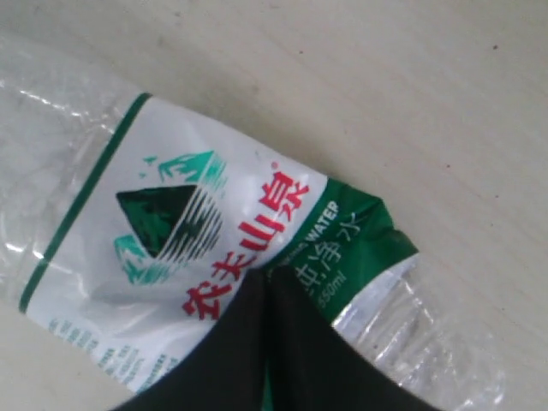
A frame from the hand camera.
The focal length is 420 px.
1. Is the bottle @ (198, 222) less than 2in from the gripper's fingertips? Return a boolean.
True
